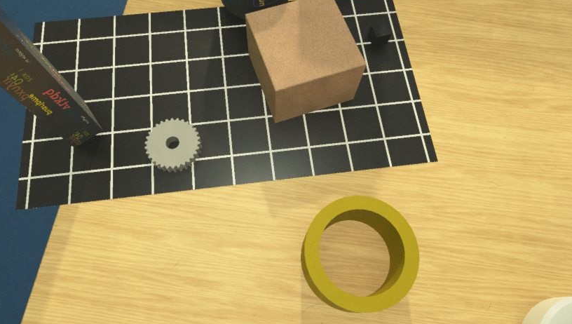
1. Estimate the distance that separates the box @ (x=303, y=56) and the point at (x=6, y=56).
0.247 m
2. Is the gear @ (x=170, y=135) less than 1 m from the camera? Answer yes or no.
Yes
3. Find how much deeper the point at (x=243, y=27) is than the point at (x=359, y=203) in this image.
0.122 m
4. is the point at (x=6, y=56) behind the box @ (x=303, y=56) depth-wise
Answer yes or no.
No
